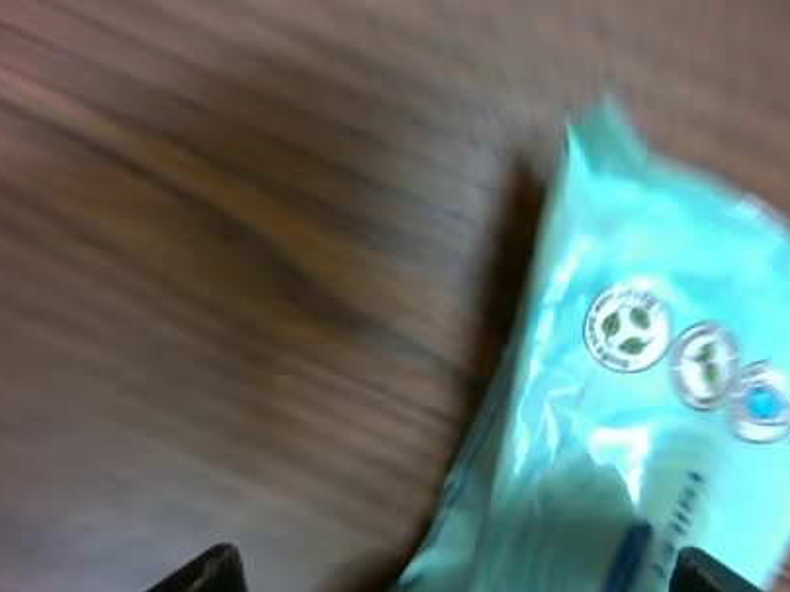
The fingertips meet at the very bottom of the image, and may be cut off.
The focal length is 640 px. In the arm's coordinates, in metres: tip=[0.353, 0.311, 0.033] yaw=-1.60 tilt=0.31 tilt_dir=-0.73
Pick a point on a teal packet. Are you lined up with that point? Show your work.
Teal packet: pixel (704, 350)
Where the gripper would land: (416, 482)
Error right in the picture ≈ 0.045 m
Error up in the picture ≈ 0.031 m
Picture right, in the arm's axes = (cos(yaw), sin(yaw)) = (cos(-1.60), sin(-1.60)) = (-0.029, -1.000)
Picture up, in the arm's axes = (-sin(yaw), cos(yaw)) = (1.000, -0.029)
Move = error right · picture right + error up · picture up = 0.045 · (-0.029, -1.000) + 0.031 · (1.000, -0.029) = (0.030, -0.046) m
Target = tip + move = (0.353, 0.311) + (0.030, -0.046) = (0.383, 0.265) m
Distance to move = √(0.030² + (-0.046)²) = 0.055 m
Lined up (within 0.02 m)? 0.055 ≥ 0.02, so no
